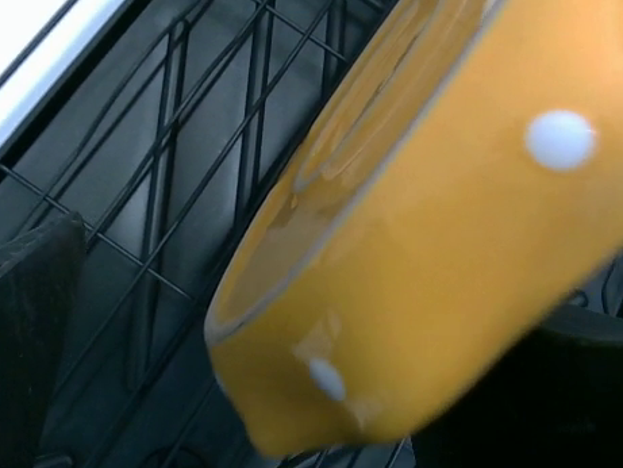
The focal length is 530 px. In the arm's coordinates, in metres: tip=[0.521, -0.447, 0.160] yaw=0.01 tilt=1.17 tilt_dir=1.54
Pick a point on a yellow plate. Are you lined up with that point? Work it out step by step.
Yellow plate: at (492, 149)
Where the gripper would land if lowered straight down: (213, 269)
Offset right in the image ~ 0.029 m
Offset up in the image ~ -0.005 m, after correcting for the viewing angle (in raw pixels, the point is above the landing spot)
Image right, in the arm's axes = (cos(yaw), sin(yaw)) = (cos(0.01), sin(0.01)) = (1.000, 0.010)
Image up, in the arm's axes = (-sin(yaw), cos(yaw)) = (-0.010, 1.000)
Move = offset right * image right + offset up * image up = 0.029 * (1.000, 0.010) + (-0.005) * (-0.010, 1.000) = (0.029, -0.005) m
Target = tip + move = (0.521, -0.447) + (0.029, -0.005) = (0.550, -0.452) m
Length of the move = sqrt(0.029**2 + (-0.005)**2) = 0.029 m
Lined up (within 0.02 m)? 0.029 >= 0.02, so no
